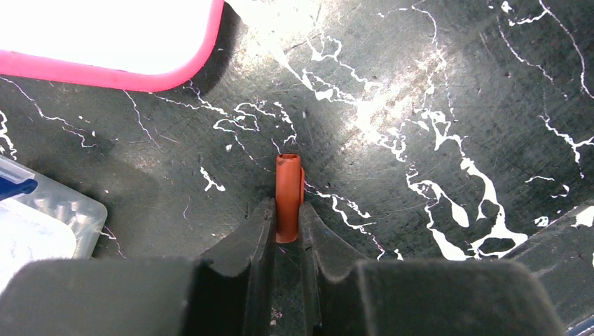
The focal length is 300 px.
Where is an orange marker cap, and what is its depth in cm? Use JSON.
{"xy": [288, 196], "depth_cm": 13.8}
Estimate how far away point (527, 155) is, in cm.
14.4
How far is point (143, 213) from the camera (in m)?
0.155
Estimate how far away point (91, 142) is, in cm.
14.6
